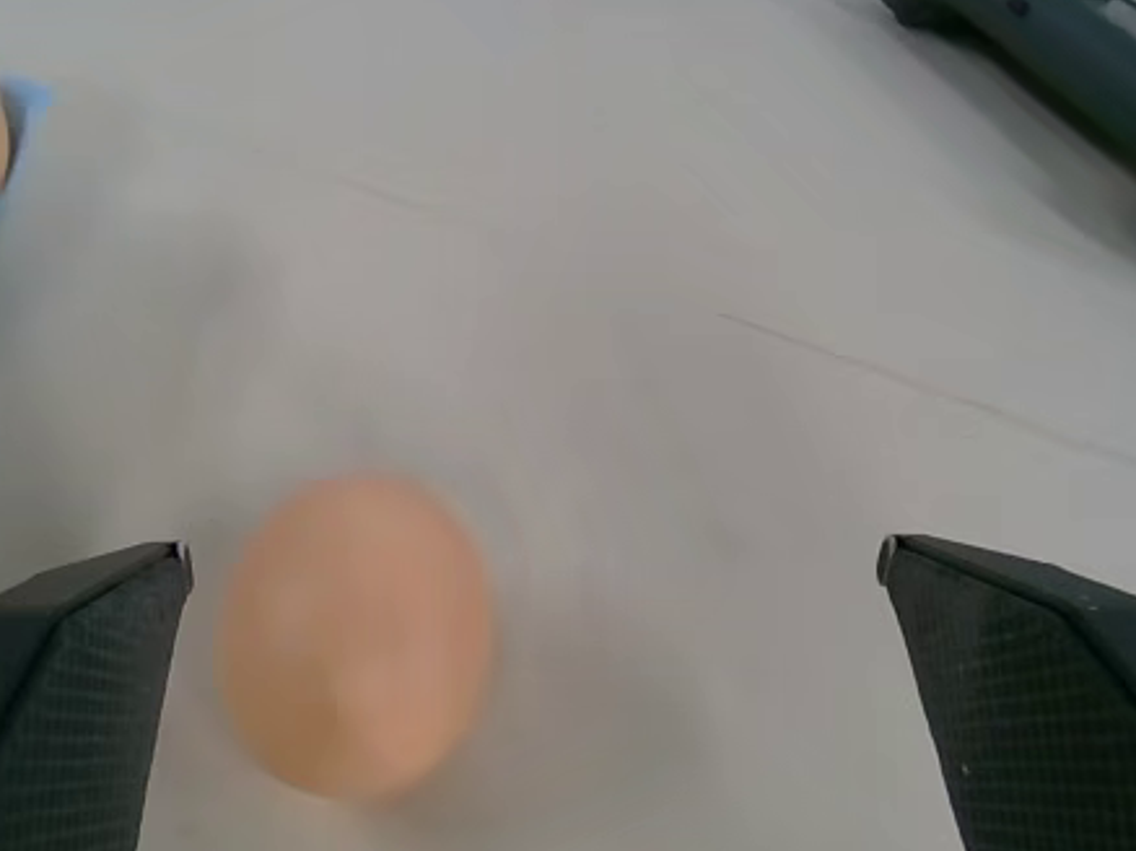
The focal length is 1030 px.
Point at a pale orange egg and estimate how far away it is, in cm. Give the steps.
Location: (356, 623)
Endpoints: (355, 478), (355, 797)
Apparent size = 797 - 478 = 319 px
True size ≈ 4.5 cm
Distance = focal length × true size / apparent size = 1030 × 4.5 / 319 = 14.5 cm
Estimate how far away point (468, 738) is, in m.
0.16
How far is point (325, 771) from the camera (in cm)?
14.0
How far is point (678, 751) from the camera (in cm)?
16.1
